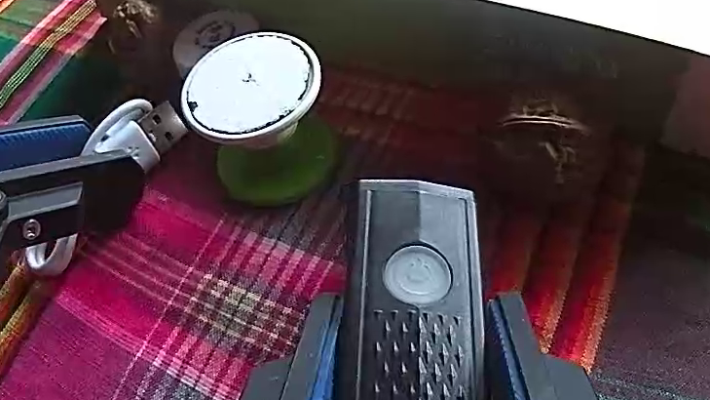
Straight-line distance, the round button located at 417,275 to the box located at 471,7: 0.069 m.
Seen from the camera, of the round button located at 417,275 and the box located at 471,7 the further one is the box.
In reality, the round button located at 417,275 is 0.013 m wide.
